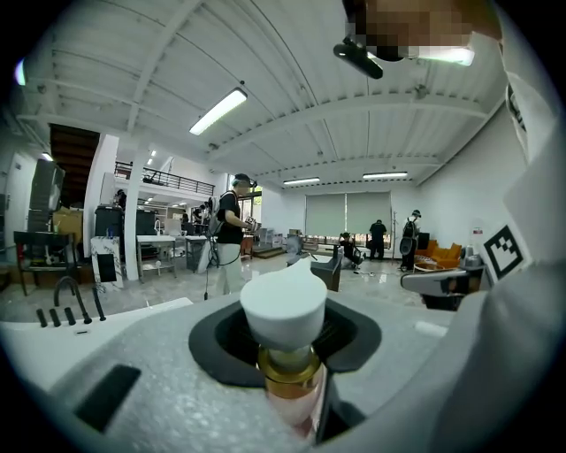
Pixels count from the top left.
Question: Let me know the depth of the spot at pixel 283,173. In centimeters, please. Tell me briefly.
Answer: Close to 415 cm.

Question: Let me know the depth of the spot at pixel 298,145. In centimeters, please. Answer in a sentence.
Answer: It's roughly 272 cm from the lens.

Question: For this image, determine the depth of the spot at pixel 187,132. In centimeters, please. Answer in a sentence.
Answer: I'd estimate 203 cm.

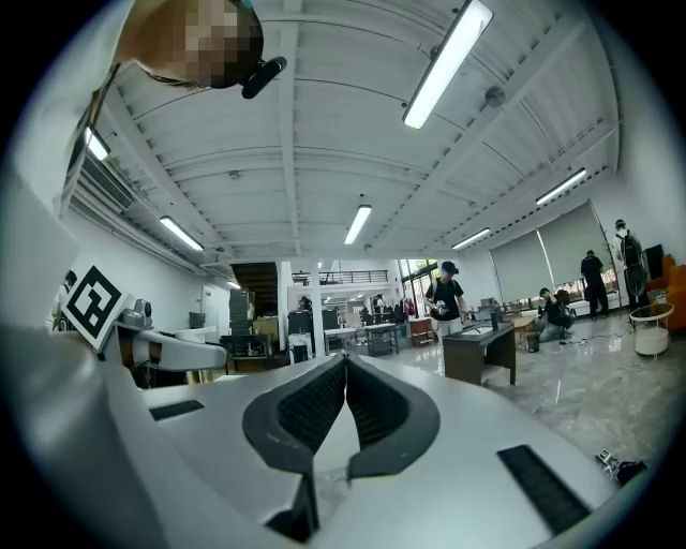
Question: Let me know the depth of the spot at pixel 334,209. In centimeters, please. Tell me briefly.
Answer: Close to 272 cm.

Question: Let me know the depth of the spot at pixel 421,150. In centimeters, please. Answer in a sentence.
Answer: It's roughly 161 cm from the lens.

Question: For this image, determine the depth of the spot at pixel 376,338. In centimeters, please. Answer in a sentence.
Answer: I'd estimate 412 cm.

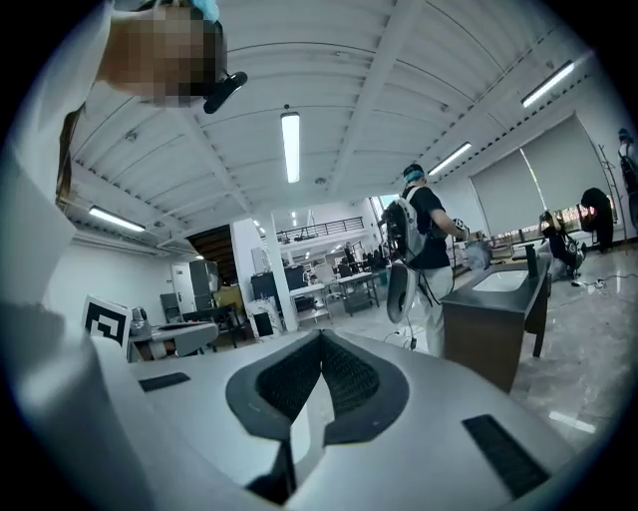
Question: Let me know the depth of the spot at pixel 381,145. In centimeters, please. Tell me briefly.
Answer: Close to 222 cm.

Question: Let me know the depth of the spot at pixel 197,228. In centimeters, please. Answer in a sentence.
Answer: It's roughly 290 cm from the lens.

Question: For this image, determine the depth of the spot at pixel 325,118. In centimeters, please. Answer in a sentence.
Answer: I'd estimate 153 cm.

